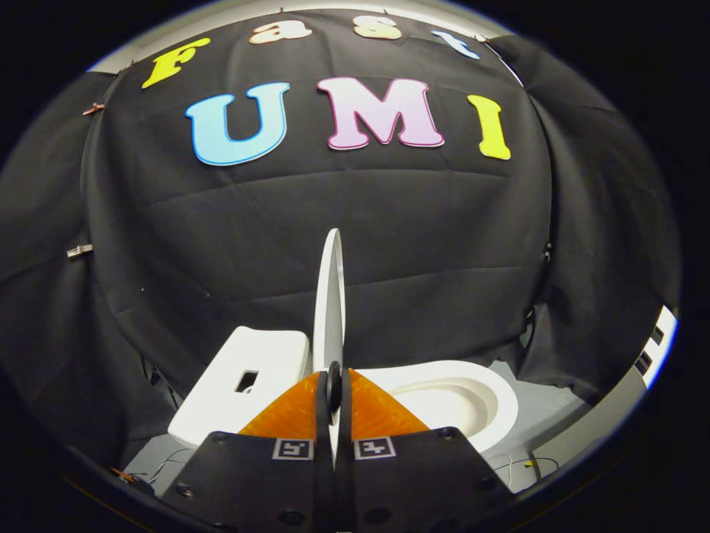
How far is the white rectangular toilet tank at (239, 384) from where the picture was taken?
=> 350 mm from the camera.
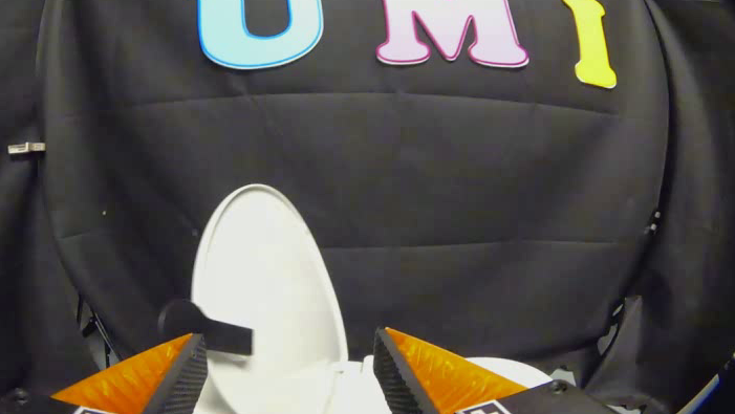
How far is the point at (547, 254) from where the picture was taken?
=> 841 mm from the camera.
